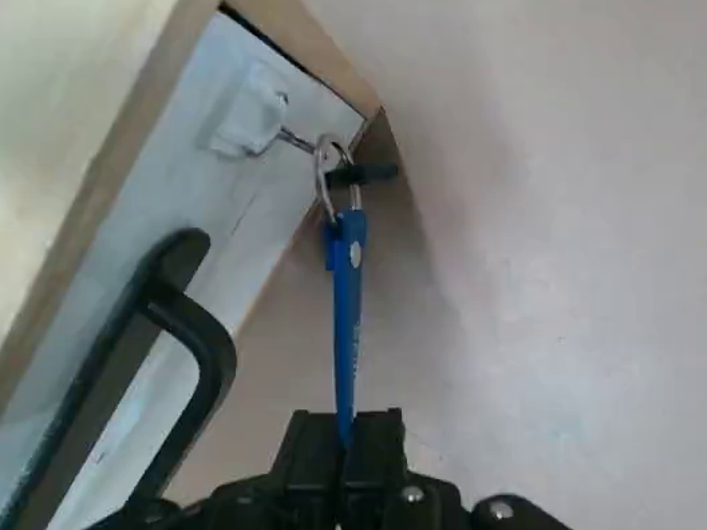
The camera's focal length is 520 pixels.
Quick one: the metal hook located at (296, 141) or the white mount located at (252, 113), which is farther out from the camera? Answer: metal hook
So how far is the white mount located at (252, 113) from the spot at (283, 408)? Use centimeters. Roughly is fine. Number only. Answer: 23
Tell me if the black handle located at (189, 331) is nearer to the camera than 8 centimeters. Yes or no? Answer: no
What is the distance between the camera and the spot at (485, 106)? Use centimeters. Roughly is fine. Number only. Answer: 27
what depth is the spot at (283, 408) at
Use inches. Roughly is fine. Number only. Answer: 13
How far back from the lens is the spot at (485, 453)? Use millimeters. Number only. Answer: 304
